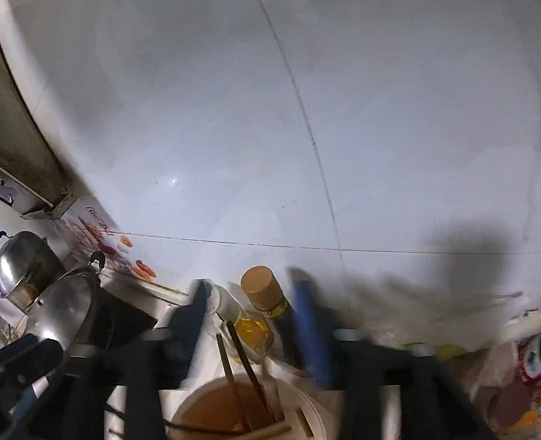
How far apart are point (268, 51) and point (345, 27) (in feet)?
0.162

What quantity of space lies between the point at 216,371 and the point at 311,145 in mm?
416

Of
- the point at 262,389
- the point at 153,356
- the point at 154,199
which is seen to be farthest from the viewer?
the point at 154,199

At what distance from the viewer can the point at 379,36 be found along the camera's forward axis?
0.325 ft

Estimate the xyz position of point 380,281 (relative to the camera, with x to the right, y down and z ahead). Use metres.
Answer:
(0.113, 0.062, 0.235)

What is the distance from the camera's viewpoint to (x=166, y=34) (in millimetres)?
135

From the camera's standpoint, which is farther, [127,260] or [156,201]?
[127,260]

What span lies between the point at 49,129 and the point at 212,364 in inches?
20.23

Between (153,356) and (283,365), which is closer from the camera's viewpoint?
(153,356)

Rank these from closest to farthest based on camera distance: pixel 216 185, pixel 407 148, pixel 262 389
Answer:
1. pixel 407 148
2. pixel 262 389
3. pixel 216 185

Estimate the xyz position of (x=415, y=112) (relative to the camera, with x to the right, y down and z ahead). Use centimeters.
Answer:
(8.6, -6.3, 12.0)

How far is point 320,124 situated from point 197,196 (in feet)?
0.498

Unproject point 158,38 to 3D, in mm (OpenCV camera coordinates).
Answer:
(-80, -136, 138)

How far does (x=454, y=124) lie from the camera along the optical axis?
0.113 metres

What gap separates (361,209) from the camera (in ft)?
0.611

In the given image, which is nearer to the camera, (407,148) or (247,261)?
(407,148)

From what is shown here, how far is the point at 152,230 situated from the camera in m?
0.352

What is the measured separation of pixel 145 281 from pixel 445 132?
0.670m

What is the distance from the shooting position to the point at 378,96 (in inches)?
4.88

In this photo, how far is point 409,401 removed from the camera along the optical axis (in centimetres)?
5.3

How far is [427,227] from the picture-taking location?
0.170 meters

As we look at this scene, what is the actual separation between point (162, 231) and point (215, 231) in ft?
0.365

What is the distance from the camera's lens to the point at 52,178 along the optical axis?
32.8cm
